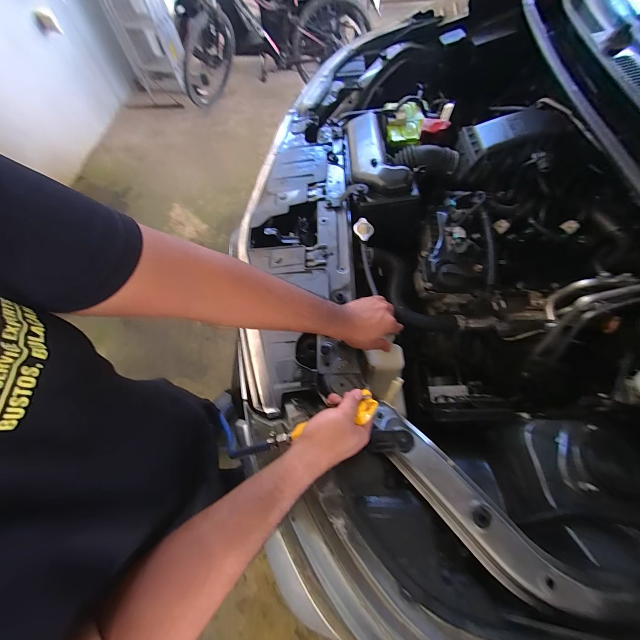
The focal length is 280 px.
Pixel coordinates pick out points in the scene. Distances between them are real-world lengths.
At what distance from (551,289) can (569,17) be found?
907mm

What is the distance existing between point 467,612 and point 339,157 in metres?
0.905

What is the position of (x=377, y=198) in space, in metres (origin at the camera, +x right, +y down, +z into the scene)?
(0.134, -0.286, 0.654)

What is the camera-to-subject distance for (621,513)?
17.16 inches

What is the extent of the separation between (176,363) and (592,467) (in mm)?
1549

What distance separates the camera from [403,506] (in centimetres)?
37.7

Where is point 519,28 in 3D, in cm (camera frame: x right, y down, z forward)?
(66.4, -96.8, 92.5)

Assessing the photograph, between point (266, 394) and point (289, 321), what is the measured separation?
164 millimetres

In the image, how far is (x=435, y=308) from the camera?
733 mm

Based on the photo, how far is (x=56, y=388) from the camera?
196 millimetres

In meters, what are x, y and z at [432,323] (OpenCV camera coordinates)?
(0.264, 0.008, 0.650)

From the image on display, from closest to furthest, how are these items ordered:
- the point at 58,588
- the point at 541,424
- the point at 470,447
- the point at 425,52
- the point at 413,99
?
the point at 58,588 → the point at 541,424 → the point at 470,447 → the point at 413,99 → the point at 425,52

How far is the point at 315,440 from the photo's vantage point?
1.077 feet

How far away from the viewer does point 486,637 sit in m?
0.288

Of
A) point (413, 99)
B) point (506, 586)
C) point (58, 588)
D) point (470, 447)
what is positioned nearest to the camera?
point (58, 588)

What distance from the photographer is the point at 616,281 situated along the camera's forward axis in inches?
22.41

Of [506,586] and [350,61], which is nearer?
[506,586]

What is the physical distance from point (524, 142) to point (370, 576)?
864mm

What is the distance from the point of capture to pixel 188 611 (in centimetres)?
25.8

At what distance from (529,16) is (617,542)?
1401 millimetres

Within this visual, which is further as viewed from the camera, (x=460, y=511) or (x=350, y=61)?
(x=350, y=61)

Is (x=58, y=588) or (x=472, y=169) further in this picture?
(x=472, y=169)

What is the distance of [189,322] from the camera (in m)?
1.508
